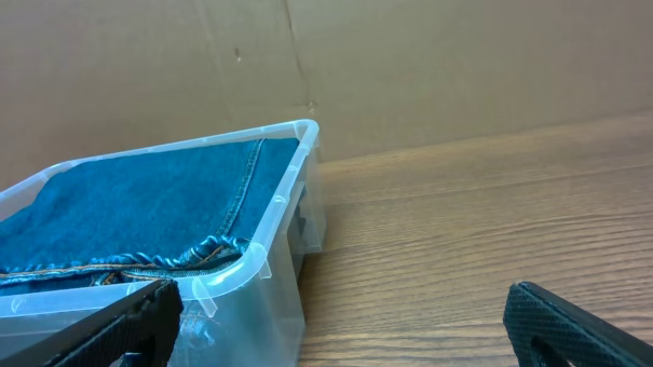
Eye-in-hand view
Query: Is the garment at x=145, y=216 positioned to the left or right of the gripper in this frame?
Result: Left.
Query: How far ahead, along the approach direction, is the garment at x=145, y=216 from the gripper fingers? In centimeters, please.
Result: ~19.0 cm.
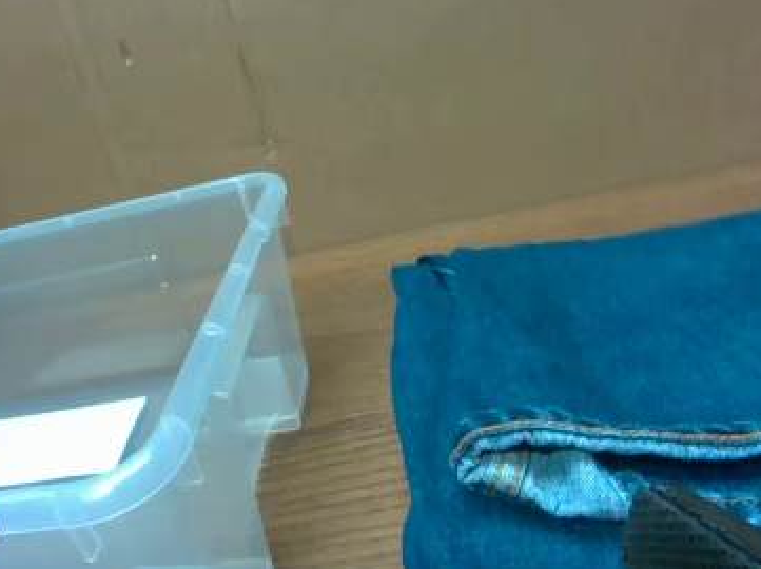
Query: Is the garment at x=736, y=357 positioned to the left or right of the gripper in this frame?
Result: Right.
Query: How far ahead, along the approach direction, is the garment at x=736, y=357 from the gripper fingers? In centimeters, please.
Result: ~18.6 cm.
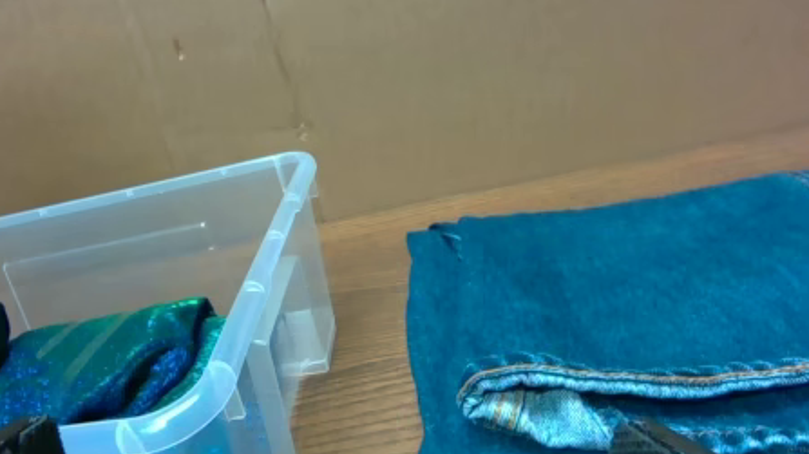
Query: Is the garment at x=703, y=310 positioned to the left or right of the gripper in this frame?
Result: Right.
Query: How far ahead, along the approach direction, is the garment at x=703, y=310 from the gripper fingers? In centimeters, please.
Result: ~18.6 cm.
